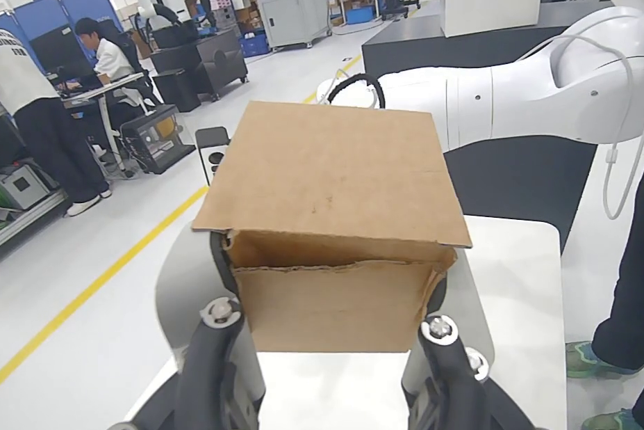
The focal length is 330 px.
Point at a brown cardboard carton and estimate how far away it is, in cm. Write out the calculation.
Location: (337, 208)
Opposite edges: (194, 223), (468, 236)
Apparent size = √((468 - 194)² + (236 - 223)²) = 274 px
True size ≈ 8.3 cm
Depth = focal length × true size / apparent size = 330 × 8.3 / 274 = 10.0 cm
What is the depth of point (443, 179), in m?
0.116
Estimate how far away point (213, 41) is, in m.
4.076
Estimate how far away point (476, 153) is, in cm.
115.1
